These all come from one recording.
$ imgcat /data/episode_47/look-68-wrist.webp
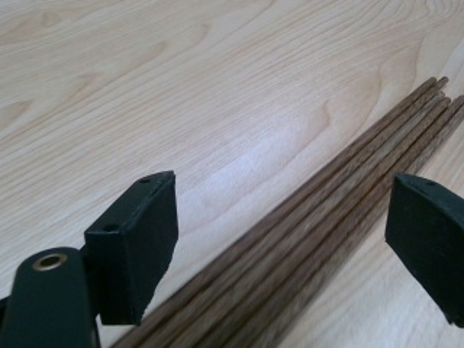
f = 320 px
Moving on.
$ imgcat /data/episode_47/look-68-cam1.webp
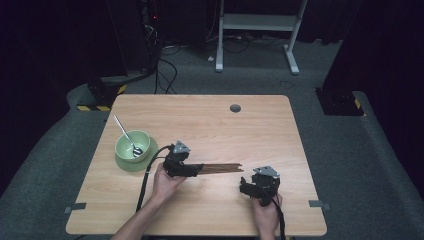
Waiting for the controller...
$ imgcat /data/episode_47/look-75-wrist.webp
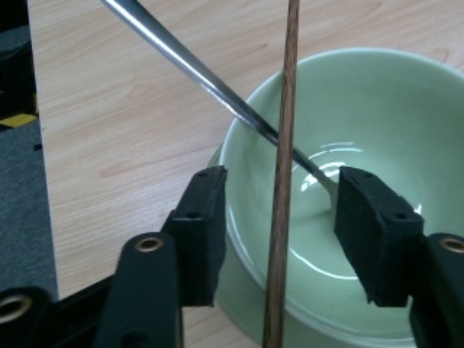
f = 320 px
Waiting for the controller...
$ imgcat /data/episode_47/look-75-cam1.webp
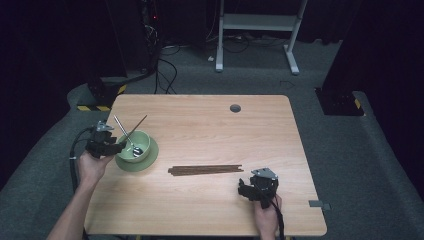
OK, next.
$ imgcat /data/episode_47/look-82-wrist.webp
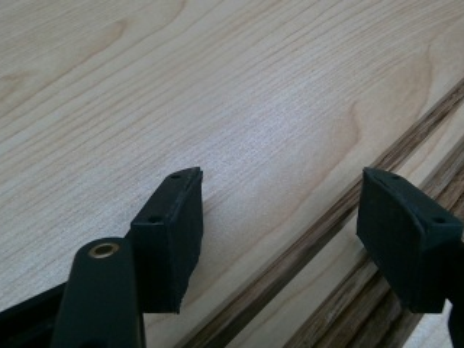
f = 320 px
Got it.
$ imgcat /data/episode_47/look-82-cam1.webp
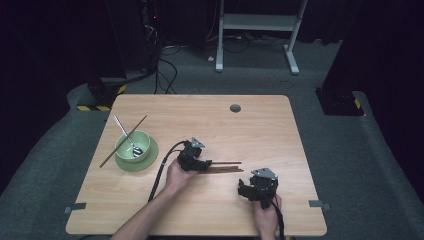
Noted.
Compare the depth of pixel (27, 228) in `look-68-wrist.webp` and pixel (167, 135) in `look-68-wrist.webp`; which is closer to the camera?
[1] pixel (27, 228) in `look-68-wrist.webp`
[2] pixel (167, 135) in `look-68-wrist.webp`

[1] pixel (27, 228) in `look-68-wrist.webp`

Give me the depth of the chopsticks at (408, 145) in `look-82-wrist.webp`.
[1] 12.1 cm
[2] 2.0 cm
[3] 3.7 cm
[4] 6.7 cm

[1] 12.1 cm

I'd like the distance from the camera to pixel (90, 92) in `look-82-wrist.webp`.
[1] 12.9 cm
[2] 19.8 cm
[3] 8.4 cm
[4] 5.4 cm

[1] 12.9 cm

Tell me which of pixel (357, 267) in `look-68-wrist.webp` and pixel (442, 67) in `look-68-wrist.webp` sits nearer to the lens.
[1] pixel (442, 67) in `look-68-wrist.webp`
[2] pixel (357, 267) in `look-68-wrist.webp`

[2] pixel (357, 267) in `look-68-wrist.webp`

